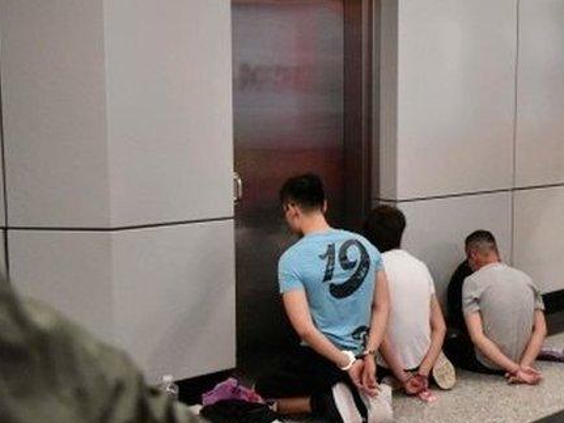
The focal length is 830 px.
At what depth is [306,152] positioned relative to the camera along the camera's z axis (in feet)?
15.3

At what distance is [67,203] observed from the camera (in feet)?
12.2

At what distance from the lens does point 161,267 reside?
387 centimetres

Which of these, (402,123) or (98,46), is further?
(402,123)

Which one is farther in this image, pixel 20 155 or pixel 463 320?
pixel 463 320

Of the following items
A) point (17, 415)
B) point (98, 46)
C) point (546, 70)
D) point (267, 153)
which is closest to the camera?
point (17, 415)

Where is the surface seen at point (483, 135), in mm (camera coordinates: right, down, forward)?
(1253, -473, 5021)

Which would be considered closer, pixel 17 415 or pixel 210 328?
pixel 17 415

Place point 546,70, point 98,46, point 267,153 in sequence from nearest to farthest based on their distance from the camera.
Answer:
point 98,46 < point 267,153 < point 546,70

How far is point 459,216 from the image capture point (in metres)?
4.96

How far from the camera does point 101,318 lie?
12.4ft

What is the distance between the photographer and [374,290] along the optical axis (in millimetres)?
3901

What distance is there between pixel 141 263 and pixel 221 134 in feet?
2.33

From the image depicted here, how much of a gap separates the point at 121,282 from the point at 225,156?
2.51 ft

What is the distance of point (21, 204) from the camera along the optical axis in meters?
3.75

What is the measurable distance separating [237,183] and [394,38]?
1.21m

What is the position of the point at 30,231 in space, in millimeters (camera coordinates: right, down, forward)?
(-1073, 83, 3765)

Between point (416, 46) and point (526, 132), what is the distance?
1.16 metres

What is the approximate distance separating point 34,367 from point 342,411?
3033mm

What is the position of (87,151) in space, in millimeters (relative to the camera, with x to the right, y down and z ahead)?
(-819, -259, 3663)

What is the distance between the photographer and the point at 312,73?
4.63 metres

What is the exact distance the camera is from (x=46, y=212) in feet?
12.3

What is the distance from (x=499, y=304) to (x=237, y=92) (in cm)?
177
